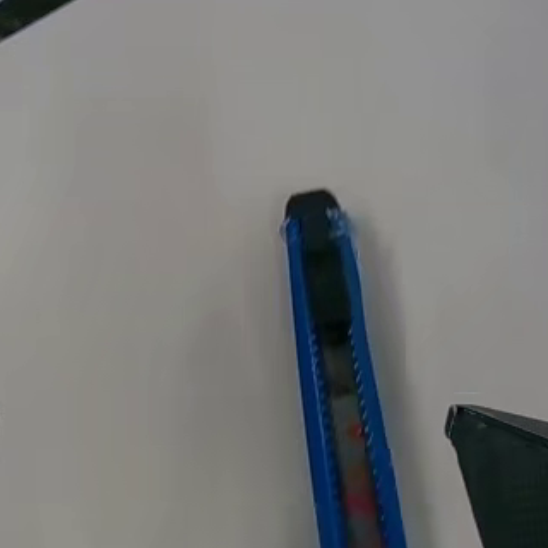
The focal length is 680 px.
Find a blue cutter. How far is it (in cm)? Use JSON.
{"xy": [355, 488], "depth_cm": 13.9}
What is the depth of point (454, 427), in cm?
10.4
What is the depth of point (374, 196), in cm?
18.8
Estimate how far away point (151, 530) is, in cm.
14.7
